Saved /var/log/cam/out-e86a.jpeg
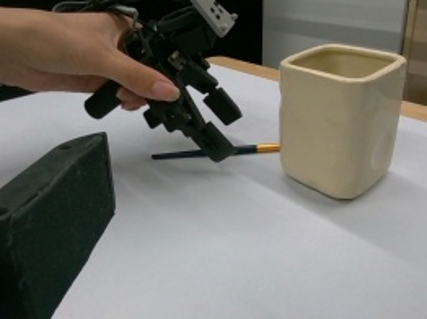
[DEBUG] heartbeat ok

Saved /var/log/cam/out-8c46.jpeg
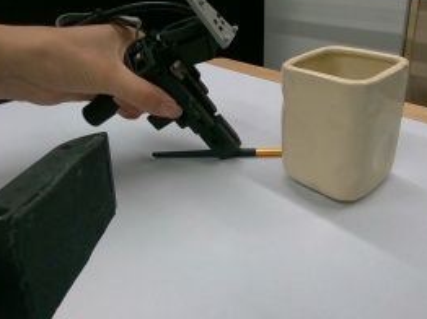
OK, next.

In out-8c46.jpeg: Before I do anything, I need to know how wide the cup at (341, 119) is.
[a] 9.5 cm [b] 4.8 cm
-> [a] 9.5 cm
